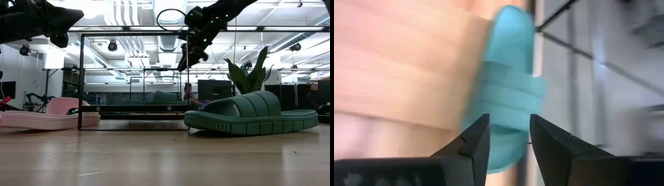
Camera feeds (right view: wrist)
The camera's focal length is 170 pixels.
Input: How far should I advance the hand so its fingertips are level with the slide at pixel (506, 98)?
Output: 0.095 m from the fingertips.
